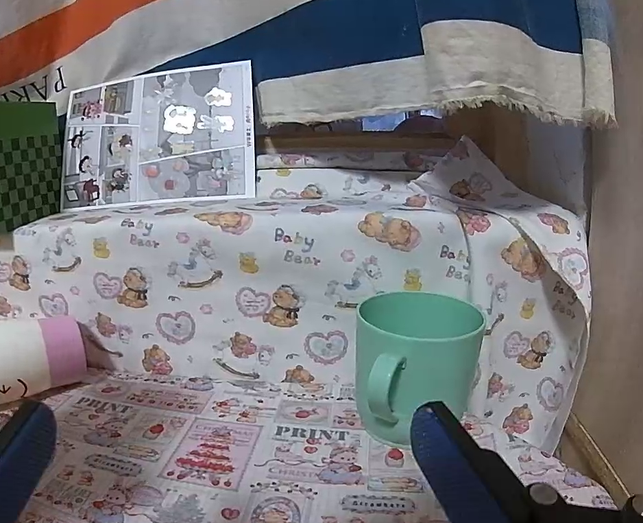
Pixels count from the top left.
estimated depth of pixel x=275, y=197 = 0.413 m
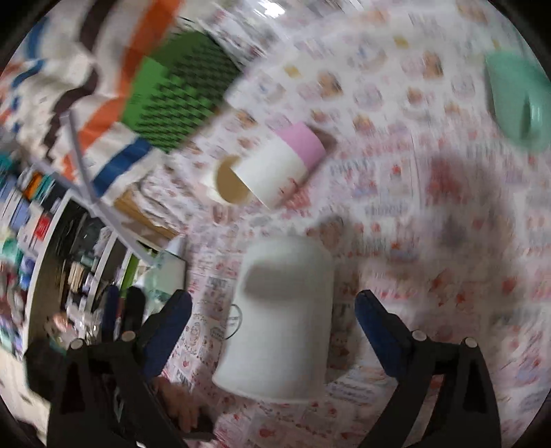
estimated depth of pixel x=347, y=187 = 0.229 m
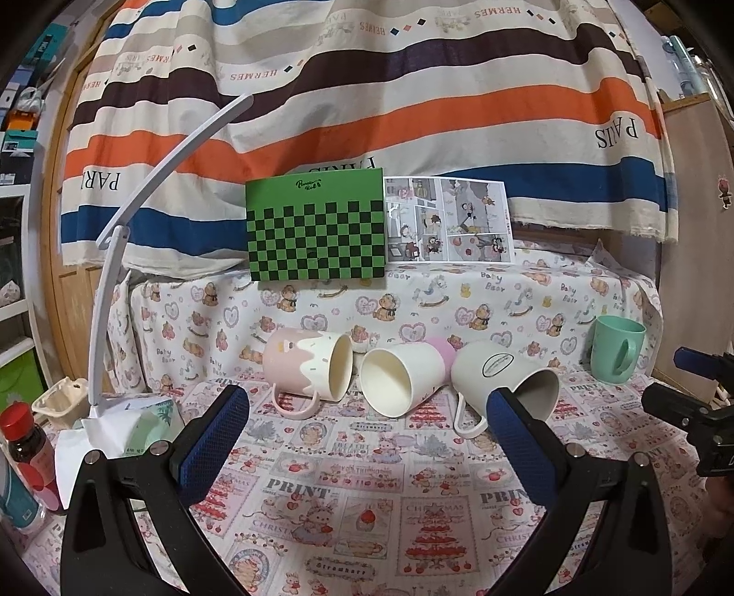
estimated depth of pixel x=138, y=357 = 0.416 m
